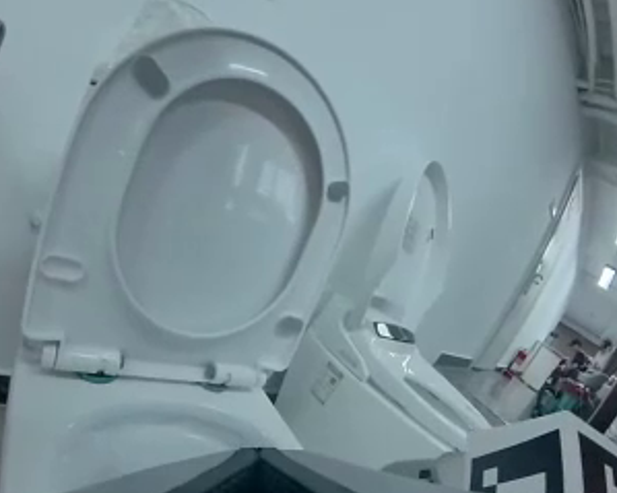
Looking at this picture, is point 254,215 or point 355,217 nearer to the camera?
point 254,215

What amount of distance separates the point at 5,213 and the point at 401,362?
0.968m

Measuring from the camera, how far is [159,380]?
338mm

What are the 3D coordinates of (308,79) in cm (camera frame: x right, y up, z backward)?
(0.5, 20.4, -36.9)

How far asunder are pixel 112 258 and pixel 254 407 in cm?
28.9

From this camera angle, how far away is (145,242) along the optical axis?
295 millimetres

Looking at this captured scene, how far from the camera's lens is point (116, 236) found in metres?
0.262

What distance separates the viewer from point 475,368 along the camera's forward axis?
8.251ft

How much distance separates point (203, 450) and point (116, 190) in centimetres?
36.1

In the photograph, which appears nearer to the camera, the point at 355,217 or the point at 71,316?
the point at 71,316

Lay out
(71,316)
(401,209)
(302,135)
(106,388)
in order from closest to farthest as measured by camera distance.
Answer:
(71,316) < (106,388) < (302,135) < (401,209)

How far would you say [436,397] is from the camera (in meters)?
0.848

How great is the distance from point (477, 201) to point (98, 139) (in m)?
1.475

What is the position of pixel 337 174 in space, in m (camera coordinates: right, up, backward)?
(0.040, 0.098, -0.430)

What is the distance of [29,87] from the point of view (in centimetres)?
37.1

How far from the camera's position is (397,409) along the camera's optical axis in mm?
638

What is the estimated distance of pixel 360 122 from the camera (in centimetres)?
81.3

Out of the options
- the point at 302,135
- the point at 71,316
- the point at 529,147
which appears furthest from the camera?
the point at 529,147

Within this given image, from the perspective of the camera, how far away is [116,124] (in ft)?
0.795

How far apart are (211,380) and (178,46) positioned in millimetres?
392

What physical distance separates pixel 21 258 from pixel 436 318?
1671 millimetres

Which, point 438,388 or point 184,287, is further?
point 438,388

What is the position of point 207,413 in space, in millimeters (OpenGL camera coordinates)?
(-128, -218, -354)
